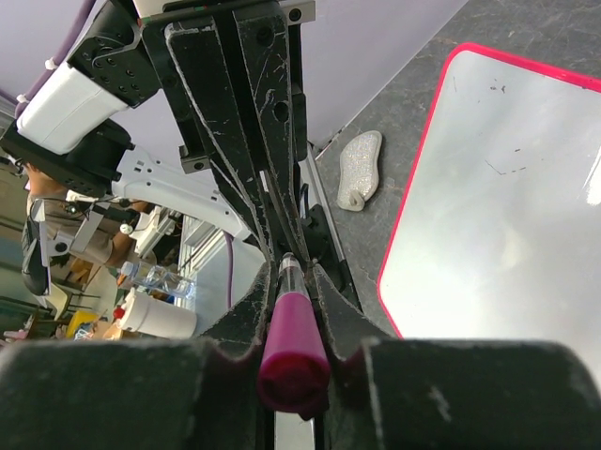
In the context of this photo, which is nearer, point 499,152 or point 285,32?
point 285,32

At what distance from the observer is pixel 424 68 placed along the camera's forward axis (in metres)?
0.623

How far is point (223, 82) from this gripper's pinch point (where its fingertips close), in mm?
88

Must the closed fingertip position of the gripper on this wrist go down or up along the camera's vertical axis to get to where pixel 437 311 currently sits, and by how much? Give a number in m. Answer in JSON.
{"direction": "down", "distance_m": 0.063}

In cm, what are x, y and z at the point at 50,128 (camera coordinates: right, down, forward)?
(-23.3, -9.1, 34.0)

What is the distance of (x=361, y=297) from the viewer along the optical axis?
522mm

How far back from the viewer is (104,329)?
3.202 meters

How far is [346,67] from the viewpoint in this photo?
0.734 meters

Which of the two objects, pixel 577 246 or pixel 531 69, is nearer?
pixel 577 246

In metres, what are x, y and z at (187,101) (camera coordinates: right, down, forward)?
(-0.055, -0.061, 0.181)

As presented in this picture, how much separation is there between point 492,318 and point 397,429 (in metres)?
0.282

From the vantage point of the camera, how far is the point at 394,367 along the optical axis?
0.034 m

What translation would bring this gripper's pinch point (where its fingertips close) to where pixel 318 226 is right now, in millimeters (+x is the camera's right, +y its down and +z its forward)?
(37, -17, 501)

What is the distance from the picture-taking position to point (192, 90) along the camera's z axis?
6.32 inches

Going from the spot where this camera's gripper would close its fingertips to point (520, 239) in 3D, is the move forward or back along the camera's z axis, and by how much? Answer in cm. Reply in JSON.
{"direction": "forward", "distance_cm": 9.3}

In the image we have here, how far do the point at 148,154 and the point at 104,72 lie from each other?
0.553 ft

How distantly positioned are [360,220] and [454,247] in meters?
0.286

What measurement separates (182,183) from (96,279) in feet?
20.262

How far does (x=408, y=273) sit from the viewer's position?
39.3 cm

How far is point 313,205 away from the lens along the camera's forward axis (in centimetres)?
70.5

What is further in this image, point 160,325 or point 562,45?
point 160,325

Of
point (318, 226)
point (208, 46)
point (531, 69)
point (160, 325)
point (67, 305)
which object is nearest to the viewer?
point (208, 46)

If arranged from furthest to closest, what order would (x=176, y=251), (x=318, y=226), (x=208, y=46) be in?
(x=176, y=251), (x=318, y=226), (x=208, y=46)

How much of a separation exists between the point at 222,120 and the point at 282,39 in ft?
0.144

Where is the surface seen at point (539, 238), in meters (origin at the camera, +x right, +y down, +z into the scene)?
(0.153, 0.008, 0.231)

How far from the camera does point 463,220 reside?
0.293 meters
